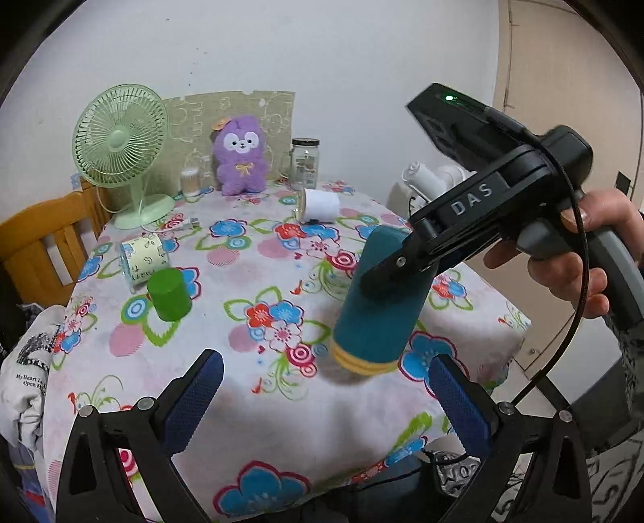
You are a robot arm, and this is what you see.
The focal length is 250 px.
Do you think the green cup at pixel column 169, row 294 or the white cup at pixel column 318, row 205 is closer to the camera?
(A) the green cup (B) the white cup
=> (A) the green cup
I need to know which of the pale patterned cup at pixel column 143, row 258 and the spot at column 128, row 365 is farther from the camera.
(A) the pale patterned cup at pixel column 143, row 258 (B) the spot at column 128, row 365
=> (A) the pale patterned cup at pixel column 143, row 258
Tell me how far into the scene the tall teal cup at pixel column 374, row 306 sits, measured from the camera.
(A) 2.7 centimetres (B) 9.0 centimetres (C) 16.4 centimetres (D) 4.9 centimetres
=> (C) 16.4 centimetres
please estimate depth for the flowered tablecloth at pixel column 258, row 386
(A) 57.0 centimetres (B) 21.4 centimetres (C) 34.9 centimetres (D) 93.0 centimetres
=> (B) 21.4 centimetres
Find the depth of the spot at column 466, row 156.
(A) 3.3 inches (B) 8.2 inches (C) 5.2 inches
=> (C) 5.2 inches
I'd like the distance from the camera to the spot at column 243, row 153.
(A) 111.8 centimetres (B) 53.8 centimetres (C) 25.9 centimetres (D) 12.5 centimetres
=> (B) 53.8 centimetres
